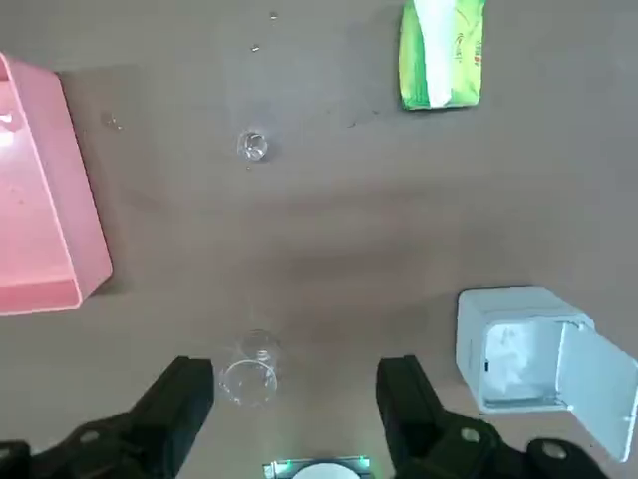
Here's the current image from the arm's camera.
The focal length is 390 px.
what is distance between the green pack at (443, 52) and the white bin at (534, 349)
Give it in m. Return JSON.
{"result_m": 0.464}

Quick sanity check: pixel (199, 305) more than 2 metres out from the camera? Return JSON.
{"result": false}

Tell me if the green pack at (443, 52) is beyond 0.6 metres from the camera. Return JSON.
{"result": false}

am i right that pixel (525, 440) is further from camera than the white bin at (534, 349)
Return JSON.
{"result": true}

2 metres — is pixel (380, 342) closer than that to the camera? Return JSON.
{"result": true}

How far away does pixel (348, 164) sit from the point where this was shot, in m? Return JSON.
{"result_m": 0.565}

